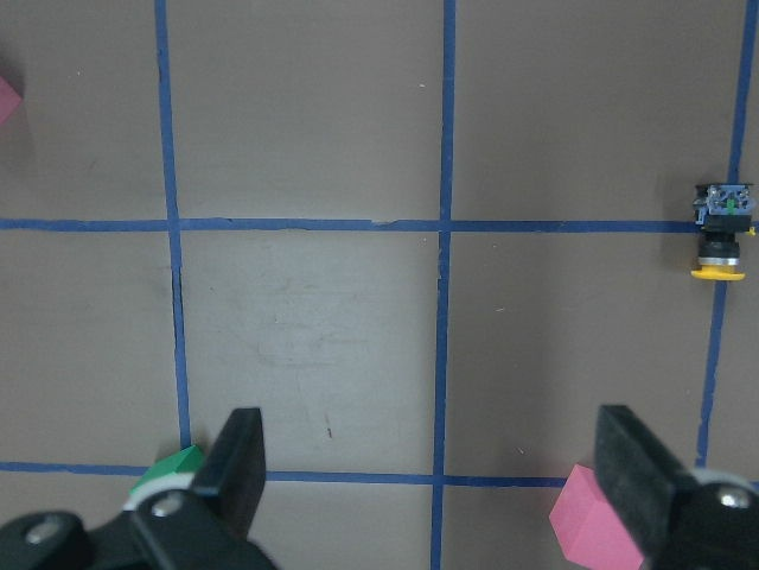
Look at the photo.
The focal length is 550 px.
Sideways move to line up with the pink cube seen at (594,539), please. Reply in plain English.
Roughly 15.0 centimetres right for the pink cube seen at (594,539).
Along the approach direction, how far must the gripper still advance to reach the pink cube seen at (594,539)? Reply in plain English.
Looks like 25.4 centimetres.
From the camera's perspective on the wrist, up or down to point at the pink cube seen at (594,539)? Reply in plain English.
Down.
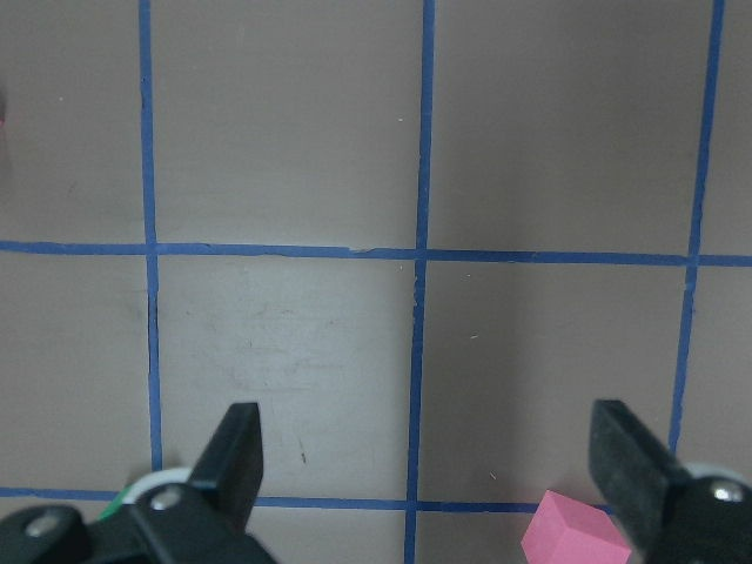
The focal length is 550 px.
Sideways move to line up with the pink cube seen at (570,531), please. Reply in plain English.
Roughly 13.4 centimetres right for the pink cube seen at (570,531).
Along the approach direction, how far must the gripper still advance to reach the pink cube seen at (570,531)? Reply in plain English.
Looks like 25.2 centimetres.
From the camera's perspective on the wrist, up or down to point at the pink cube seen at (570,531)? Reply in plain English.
Down.
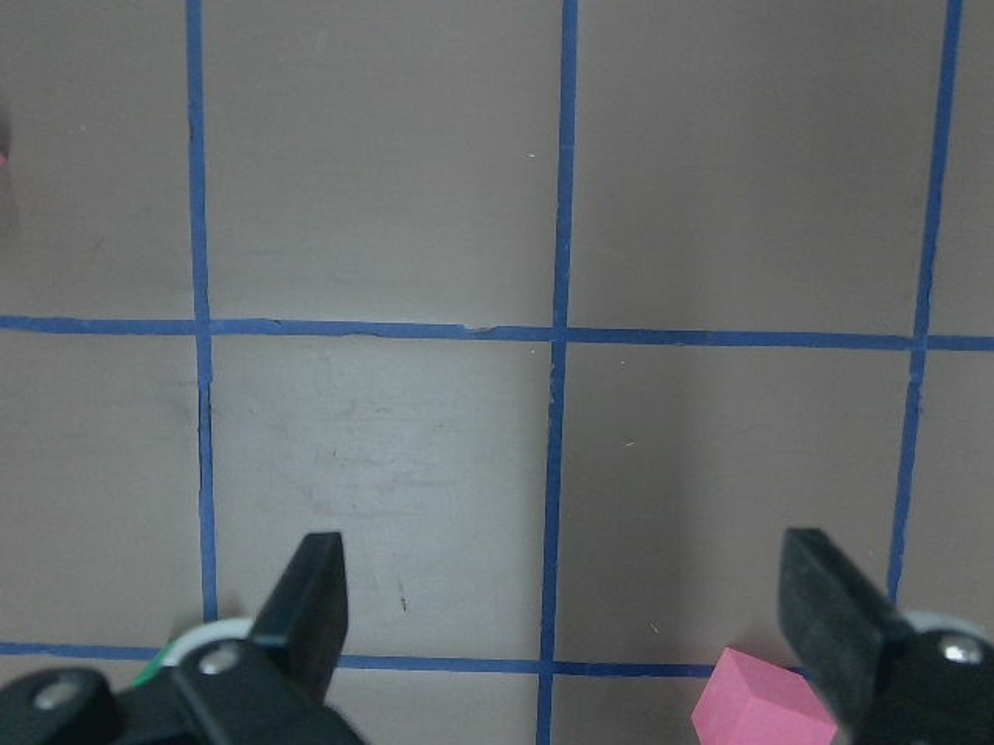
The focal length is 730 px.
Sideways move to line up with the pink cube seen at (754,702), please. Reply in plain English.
Roughly 13.4 centimetres right for the pink cube seen at (754,702).
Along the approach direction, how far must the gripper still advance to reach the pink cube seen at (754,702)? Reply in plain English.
Looks like 25.1 centimetres.
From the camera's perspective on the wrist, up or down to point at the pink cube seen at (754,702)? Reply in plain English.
Down.
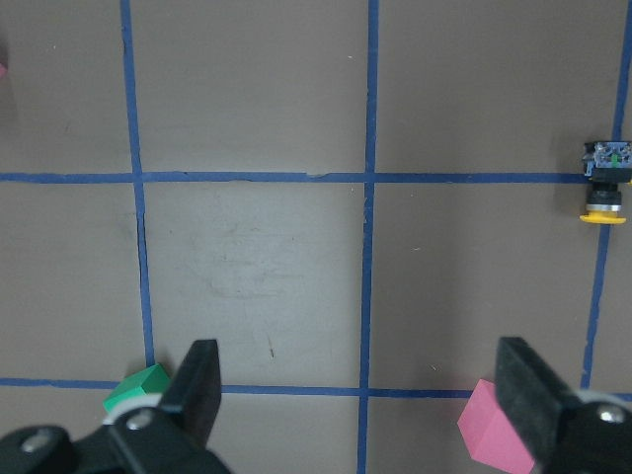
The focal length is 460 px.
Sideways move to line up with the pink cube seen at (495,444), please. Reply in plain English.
Roughly 14.8 centimetres right for the pink cube seen at (495,444).
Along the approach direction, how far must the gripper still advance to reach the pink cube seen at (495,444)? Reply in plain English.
Looks like 24.9 centimetres.
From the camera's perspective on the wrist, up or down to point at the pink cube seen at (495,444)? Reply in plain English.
Down.
